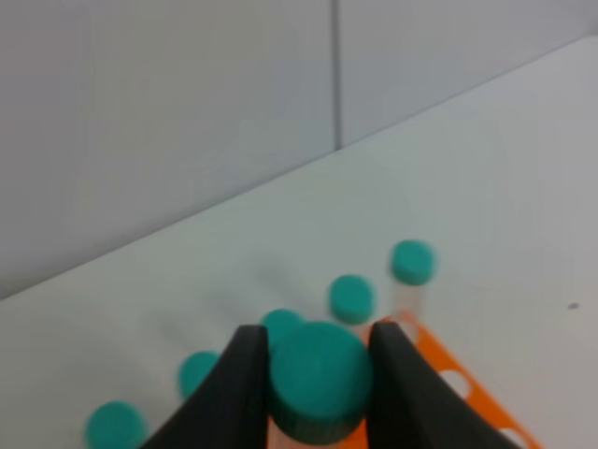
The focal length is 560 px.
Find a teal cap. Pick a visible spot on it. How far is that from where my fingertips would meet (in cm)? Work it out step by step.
Where the fingertips would meet: pixel (319, 366), depth: about 12.4 cm
Teal cap: pixel (320, 365), depth: about 10.7 cm
Forward = object depth - fingertip depth = 10.7 - 12.4 = -1.7 cm
Right of the fingertips: about 0.0 cm
Down from the fingertips: about -0.4 cm
Straight-line distance = sqrt(forward^2 + right^2 + down^2) = sqrt((-1.7)^2 + 0.0^2 + (-0.4)^2) = 1.7 cm
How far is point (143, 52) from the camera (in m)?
0.391
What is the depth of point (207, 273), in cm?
46.6
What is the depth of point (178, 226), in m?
0.507
